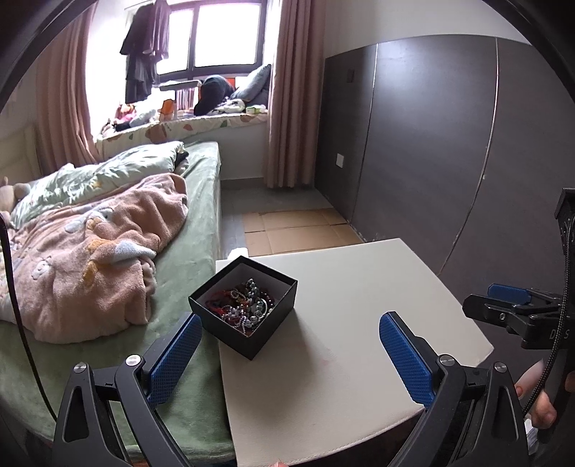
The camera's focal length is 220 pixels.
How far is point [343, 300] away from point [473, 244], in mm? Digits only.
600

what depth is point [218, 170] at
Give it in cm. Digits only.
110.3

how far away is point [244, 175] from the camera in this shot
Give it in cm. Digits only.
179.0

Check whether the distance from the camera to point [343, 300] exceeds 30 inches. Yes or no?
no

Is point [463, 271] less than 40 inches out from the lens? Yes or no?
yes

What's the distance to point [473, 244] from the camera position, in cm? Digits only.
57.7

